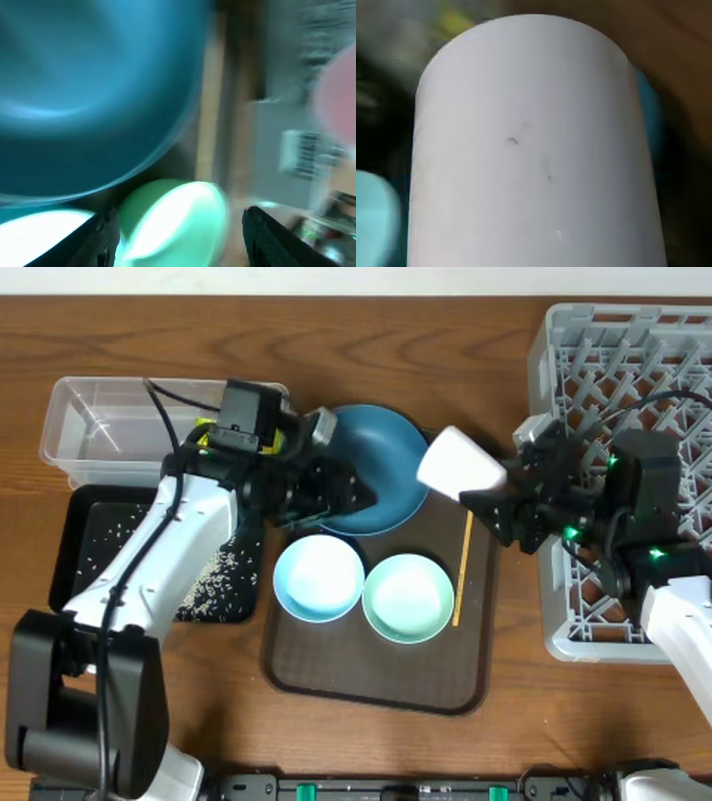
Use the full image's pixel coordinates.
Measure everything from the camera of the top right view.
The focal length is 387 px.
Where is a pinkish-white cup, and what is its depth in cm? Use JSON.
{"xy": [533, 184], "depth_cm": 7.9}
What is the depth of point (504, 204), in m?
0.077
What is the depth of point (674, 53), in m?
0.357
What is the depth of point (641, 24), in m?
0.391
